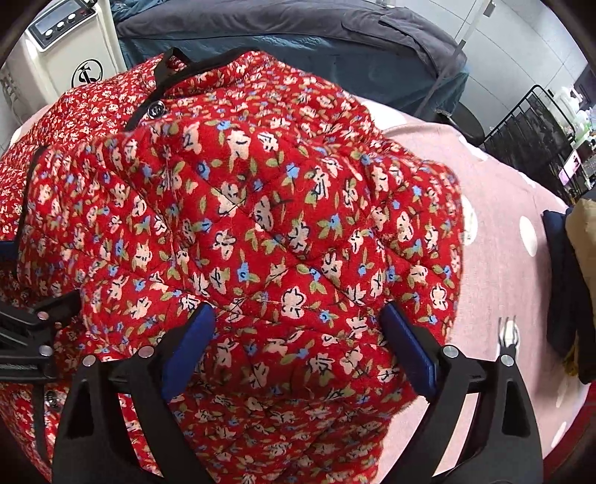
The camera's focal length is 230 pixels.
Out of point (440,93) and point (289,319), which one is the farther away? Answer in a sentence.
Point (440,93) is more distant.
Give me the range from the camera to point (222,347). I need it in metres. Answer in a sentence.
It's 0.089 m away.
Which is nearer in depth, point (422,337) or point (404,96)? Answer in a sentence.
Point (422,337) is nearer the lens.
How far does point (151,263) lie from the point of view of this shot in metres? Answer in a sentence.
Its depth is about 0.095 m.
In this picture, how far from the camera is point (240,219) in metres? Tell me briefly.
Depth: 0.095 m.
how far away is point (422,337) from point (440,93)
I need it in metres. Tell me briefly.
roughly 0.727 m
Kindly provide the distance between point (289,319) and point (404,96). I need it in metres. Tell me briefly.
Approximately 0.742 m.
